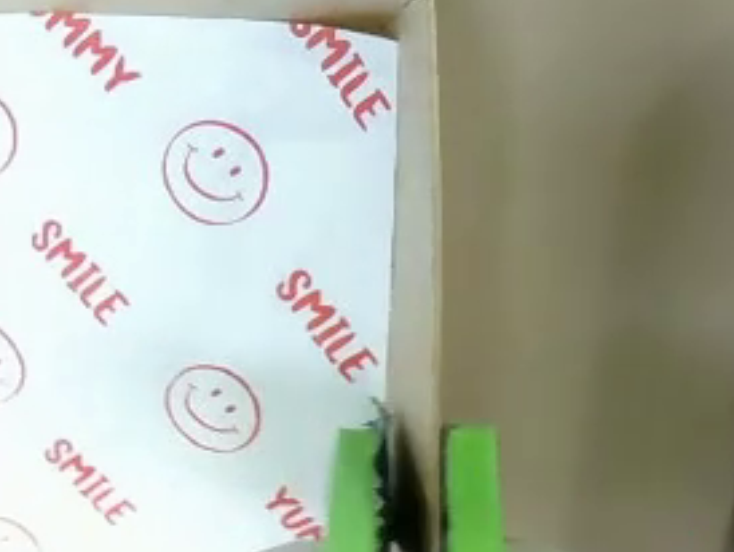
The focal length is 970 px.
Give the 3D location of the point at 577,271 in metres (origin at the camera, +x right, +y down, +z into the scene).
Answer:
(0.033, 0.000, 0.153)

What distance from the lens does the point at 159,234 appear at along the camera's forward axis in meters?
0.159

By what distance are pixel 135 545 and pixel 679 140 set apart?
0.124 meters

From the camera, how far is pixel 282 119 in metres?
0.148

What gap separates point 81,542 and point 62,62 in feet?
0.305

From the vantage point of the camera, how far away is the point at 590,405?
0.161 m

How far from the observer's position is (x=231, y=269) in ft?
0.522

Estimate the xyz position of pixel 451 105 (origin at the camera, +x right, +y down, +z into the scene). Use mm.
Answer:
(13, -26, 145)

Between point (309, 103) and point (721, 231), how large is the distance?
68 mm

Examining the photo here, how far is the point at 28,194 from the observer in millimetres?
159

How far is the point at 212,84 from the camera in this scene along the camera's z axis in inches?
5.80

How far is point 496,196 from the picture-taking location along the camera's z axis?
0.492ft

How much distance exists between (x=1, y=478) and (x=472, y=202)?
0.346 ft

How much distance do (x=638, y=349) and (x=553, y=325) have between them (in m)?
0.015

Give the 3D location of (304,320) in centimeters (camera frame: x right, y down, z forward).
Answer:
(-1.0, 0.7, 16.1)

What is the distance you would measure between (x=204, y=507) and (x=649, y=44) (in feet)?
0.371

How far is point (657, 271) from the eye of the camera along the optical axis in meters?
0.151

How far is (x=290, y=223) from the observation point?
15.5 centimetres
